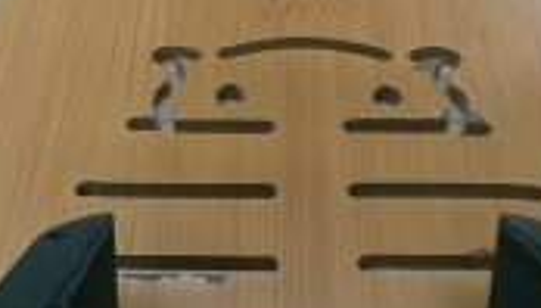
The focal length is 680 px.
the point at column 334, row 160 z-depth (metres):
0.115
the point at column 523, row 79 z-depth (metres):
0.131
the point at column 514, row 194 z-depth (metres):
0.113
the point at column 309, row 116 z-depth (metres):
0.122
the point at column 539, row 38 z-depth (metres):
0.140
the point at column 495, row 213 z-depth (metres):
0.107
